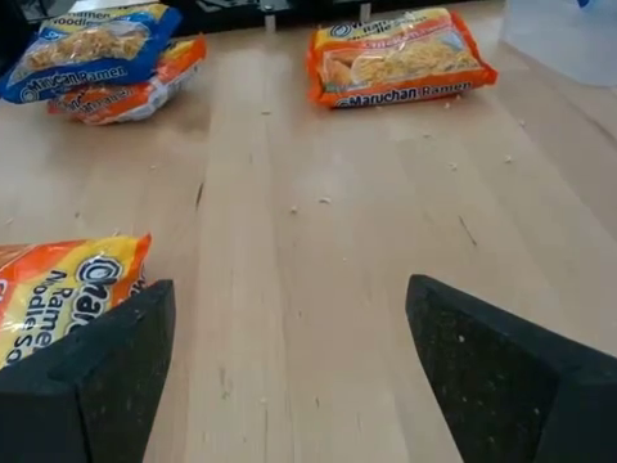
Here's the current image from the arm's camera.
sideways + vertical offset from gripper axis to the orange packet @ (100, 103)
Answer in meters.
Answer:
0.137 to the left, 0.034 up
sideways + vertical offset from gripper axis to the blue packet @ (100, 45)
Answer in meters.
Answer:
0.130 to the left, 0.078 up
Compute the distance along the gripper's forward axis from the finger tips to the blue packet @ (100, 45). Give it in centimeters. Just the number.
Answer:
26.2
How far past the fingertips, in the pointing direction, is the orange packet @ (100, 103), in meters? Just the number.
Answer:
0.266
